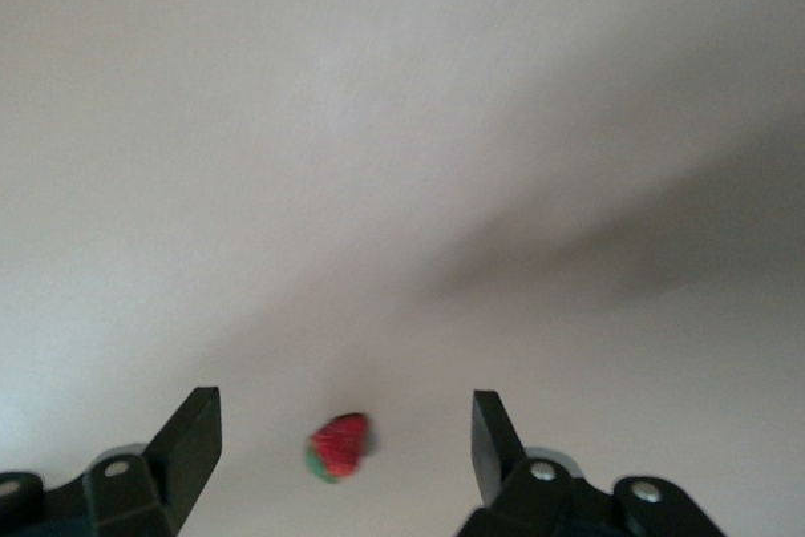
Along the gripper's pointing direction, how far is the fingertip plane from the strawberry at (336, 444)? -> About 12.0 centimetres along the axis.
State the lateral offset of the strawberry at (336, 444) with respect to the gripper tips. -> Around 1.5 centimetres to the left.
